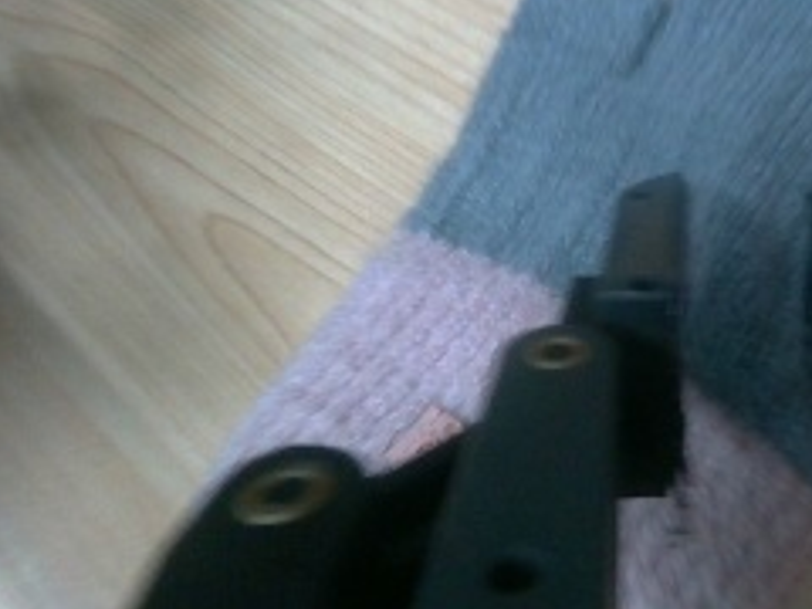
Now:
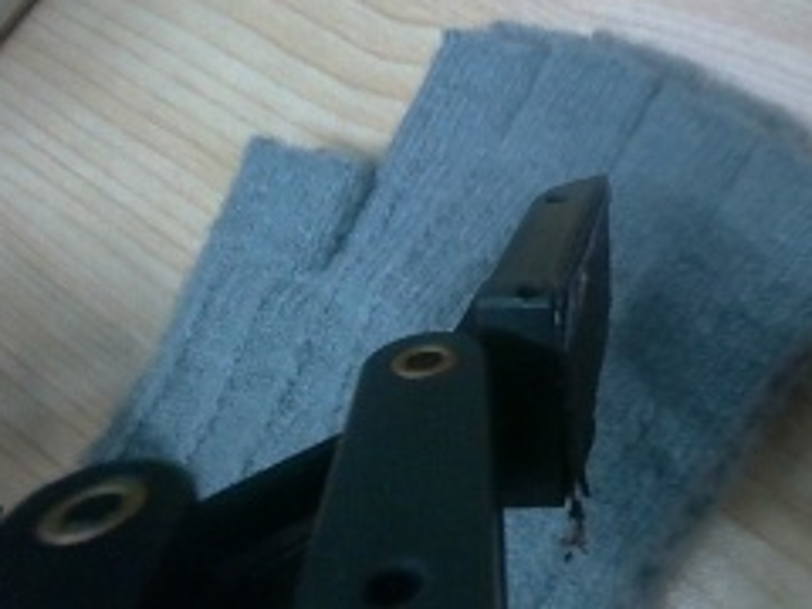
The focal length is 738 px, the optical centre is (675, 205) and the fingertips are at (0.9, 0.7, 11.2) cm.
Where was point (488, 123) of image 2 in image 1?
out of view
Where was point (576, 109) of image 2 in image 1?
out of view
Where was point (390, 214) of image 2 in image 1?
[693, 32]
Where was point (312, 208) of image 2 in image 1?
[616, 20]
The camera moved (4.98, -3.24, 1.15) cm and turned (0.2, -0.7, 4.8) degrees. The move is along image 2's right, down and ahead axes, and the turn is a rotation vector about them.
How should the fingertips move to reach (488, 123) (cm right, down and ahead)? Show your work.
Match in image 1: out of view, so can't triangulate
Depth ~ 13.4 cm
Right of the camera = (x - centre x) * depth / focal length = (488 - 675) * 13.4 / 738 = -3.4 cm
Down from the camera = (y - centre y) * depth / focal length = (123 - 205) * 13.4 / 738 = -1.5 cm
From the fingertips = (right, down, depth) - fingertips = (-3.4, -1.5, 13.4) - (0.9, 0.7, 11.2) = (-4.3, -2.2, 2.2) cm
Would the fingertips close on that exact spot? no
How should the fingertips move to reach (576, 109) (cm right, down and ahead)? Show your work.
Match in image 1: out of view, so can't triangulate
Depth ~ 12.9 cm
Right of the camera = (x - centre x) * depth / focal length = (576 - 675) * 12.9 / 738 = -1.7 cm
Down from the camera = (y - centre y) * depth / focal length = (109 - 205) * 12.9 / 738 = -1.7 cm
From the fingertips = (right, down, depth) - fingertips = (-1.7, -1.7, 12.9) - (0.9, 0.7, 11.2) = (-2.6, -2.4, 1.7) cm
Would the fingertips close on that exact spot? no
